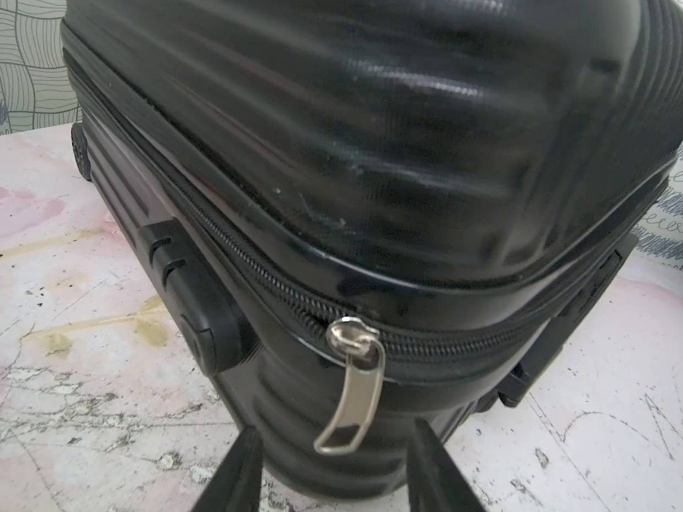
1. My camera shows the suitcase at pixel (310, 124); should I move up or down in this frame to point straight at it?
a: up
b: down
a: up
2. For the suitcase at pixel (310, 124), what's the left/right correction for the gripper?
Left by 0.5 centimetres.
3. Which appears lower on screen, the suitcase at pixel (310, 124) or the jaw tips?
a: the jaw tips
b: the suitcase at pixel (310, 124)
a: the jaw tips
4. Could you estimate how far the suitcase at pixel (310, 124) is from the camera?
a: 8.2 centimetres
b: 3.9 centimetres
a: 8.2 centimetres
